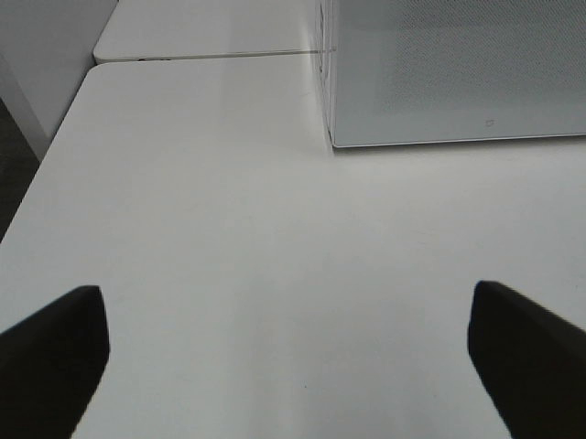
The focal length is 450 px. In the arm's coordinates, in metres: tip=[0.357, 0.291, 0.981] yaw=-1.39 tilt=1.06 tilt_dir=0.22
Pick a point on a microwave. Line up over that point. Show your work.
Microwave: pixel (412, 70)
Going straight down, the gripper lands: below the picture
Error right in the picture ≈ 0.113 m
Error up in the picture ≈ 0.334 m
Picture right, in the arm's axes = (cos(yaw), sin(yaw)) = (cos(-1.39), sin(-1.39)) = (0.180, -0.984)
Picture up, in the arm's axes = (-sin(yaw), cos(yaw)) = (0.984, 0.180)
Move = error right * picture right + error up * picture up = 0.113 * (0.180, -0.984) + 0.334 * (0.984, 0.180) = (0.349, -0.051) m
New position = tip + move = (0.357, 0.291) + (0.349, -0.051) = (0.706, 0.240) m
Length of the move = sqrt(0.349^2 + (-0.051)^2) = 0.353 m
Lined up already (within 0.02 m)? 0.353 >= 0.02, so no
